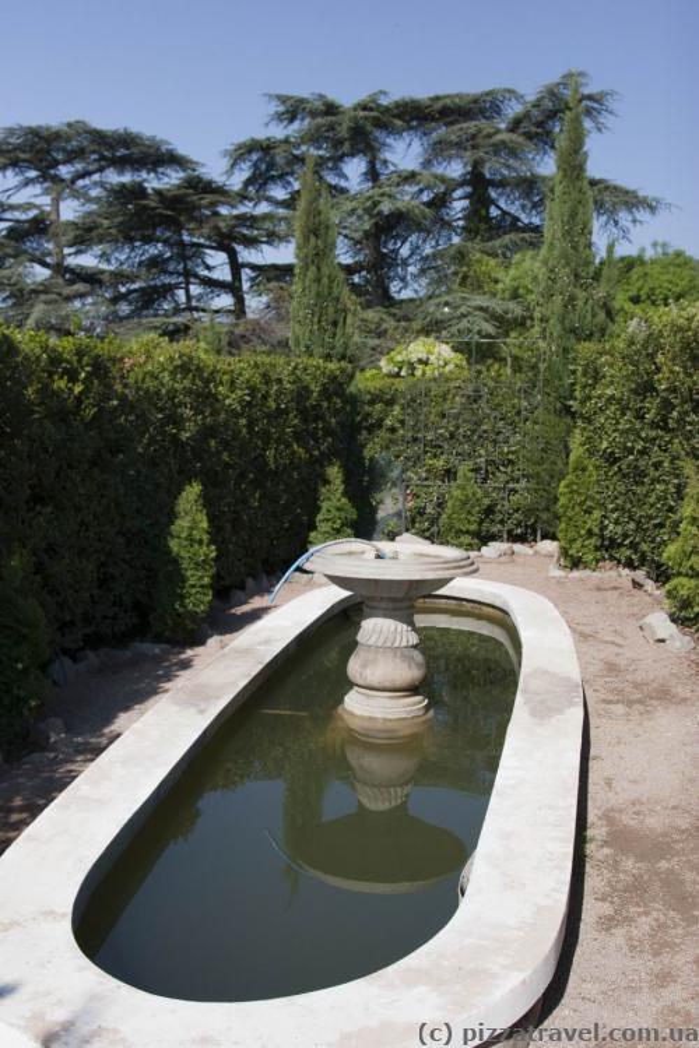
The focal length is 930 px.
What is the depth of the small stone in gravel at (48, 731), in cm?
617.6
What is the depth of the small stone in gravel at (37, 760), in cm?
580.1
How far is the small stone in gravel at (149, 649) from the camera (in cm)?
831.2
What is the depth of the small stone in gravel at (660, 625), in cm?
892.2
